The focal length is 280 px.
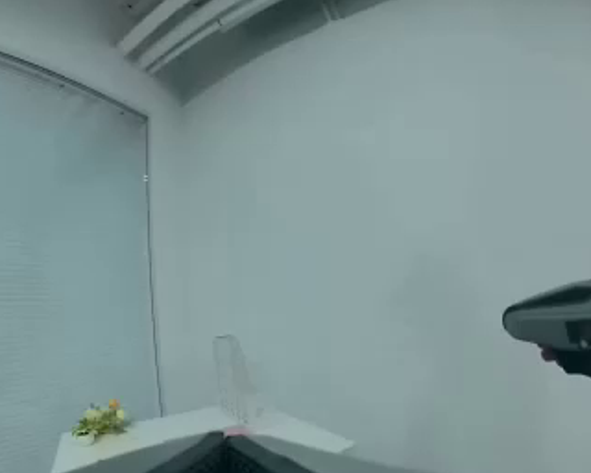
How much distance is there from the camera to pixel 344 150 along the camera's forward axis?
1368 millimetres

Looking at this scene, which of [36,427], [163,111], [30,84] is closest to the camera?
[36,427]

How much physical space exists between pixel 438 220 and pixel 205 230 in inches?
46.78

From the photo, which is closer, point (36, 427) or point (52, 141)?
point (36, 427)

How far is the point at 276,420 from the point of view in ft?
2.823

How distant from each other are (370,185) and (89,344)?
4.632 ft

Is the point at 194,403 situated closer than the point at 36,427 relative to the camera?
No

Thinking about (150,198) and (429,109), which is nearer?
(429,109)

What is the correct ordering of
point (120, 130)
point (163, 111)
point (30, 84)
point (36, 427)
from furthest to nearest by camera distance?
point (163, 111)
point (120, 130)
point (30, 84)
point (36, 427)

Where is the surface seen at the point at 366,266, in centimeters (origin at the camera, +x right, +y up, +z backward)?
(29.9, -12.1, -118.7)

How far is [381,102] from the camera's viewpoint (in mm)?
1351

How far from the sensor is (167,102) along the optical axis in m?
1.806

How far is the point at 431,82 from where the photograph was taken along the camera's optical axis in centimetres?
127.7

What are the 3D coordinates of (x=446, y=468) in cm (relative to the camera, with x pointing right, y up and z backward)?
(64.7, -84.1, -82.7)

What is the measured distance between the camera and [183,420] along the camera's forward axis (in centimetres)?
83.2

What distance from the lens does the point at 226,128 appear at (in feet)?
5.685

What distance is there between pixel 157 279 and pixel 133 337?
0.334 meters

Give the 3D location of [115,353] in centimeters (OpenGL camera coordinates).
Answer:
(-80.7, -51.3, -100.5)

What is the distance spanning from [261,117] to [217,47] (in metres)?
0.956

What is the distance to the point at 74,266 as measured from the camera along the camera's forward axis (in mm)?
950

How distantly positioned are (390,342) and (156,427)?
0.965 m

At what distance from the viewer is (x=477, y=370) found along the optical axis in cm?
91.4

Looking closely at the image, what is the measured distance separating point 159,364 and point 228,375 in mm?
516
